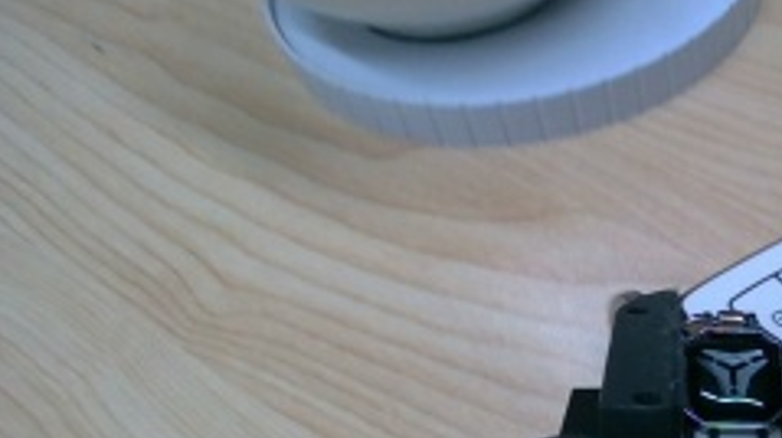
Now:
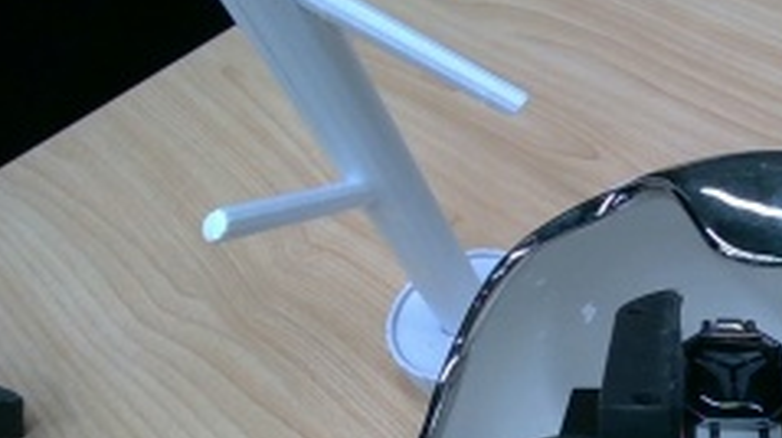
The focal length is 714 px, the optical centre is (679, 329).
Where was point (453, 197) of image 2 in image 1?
out of view
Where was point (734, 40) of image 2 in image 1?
out of view
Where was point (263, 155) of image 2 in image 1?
out of view
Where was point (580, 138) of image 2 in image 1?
out of view
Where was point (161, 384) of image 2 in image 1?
out of view
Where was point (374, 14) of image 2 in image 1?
out of view
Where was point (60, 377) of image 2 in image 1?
out of view
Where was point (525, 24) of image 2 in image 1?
out of view
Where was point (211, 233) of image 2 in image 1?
out of view
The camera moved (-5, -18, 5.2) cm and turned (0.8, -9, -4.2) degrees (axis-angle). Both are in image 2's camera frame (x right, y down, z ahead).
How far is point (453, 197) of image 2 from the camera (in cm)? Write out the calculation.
In image 1: out of view, so can't triangulate
Depth ~ 31.2 cm
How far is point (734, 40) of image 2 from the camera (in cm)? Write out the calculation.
In image 1: out of view, so can't triangulate
Depth ~ 34.5 cm
